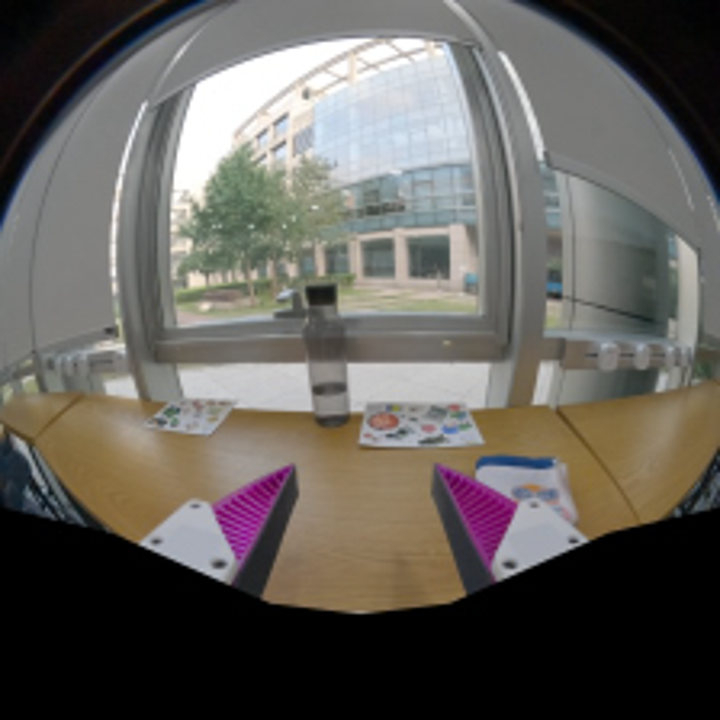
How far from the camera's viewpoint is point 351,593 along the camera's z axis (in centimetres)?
20.1

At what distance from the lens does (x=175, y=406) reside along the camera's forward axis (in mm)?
577

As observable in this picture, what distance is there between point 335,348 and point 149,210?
666 mm

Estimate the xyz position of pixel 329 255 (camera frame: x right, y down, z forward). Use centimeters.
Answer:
(-6.7, -22.4, 57.9)

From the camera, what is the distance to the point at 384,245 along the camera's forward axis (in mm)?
561

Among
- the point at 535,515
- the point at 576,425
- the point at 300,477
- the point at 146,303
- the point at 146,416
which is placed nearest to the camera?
the point at 535,515

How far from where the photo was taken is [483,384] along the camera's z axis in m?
0.675

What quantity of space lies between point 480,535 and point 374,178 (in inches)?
24.57

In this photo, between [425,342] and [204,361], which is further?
[204,361]

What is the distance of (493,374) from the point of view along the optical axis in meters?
0.622

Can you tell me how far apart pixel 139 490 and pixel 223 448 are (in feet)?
0.604

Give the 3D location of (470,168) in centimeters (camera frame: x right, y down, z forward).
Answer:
(24.0, -41.3, 47.0)

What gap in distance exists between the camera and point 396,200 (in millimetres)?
524

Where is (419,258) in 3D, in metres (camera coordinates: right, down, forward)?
(0.124, -0.212, 0.560)

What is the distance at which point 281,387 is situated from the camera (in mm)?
705

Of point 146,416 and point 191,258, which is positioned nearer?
point 146,416

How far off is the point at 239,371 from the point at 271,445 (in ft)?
1.049

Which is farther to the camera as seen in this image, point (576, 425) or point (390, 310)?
point (390, 310)

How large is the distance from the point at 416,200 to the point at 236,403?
1.958 ft

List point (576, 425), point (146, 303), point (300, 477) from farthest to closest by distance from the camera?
point (146, 303) → point (576, 425) → point (300, 477)

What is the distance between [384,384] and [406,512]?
429 millimetres

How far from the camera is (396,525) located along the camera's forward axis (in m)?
0.288

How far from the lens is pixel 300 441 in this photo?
1.510ft
